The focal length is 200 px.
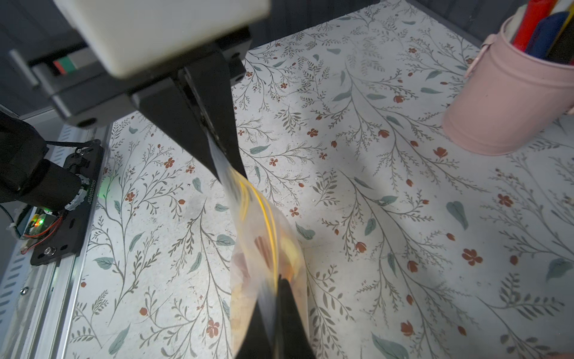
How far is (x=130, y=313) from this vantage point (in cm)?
24.1

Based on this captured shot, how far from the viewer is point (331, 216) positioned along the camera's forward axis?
25.6cm

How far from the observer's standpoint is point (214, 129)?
0.109 metres

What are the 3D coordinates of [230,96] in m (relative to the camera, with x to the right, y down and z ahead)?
(-0.025, -0.040, 0.107)

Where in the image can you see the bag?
[267, 248]

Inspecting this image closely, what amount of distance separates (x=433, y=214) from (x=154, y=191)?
0.391m

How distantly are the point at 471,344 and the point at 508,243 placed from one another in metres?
0.106

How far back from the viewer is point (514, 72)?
19.0 cm

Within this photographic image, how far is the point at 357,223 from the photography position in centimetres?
24.6

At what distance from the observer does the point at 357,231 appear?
0.242 m

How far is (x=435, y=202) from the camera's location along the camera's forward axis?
242 mm

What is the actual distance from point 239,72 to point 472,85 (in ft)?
0.886

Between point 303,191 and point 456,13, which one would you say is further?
point 456,13

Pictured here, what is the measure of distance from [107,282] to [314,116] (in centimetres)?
37.1

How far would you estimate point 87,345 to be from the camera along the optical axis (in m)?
0.232

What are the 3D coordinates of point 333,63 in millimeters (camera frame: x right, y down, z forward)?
(110, -209, 399)

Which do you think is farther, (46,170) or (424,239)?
(46,170)

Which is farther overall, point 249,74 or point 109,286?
point 249,74
